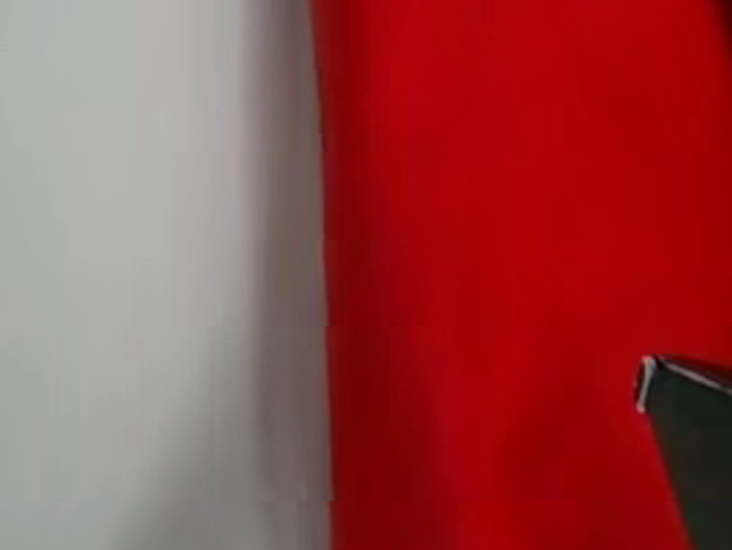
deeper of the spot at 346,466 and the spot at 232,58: The spot at 232,58
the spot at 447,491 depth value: 5.5 in
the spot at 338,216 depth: 6.3 in
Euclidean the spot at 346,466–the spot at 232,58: 2.9 in
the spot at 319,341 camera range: 6.3 in
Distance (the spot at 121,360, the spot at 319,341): 1.3 in
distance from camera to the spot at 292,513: 5.7 in
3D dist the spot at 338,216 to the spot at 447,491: 1.7 in
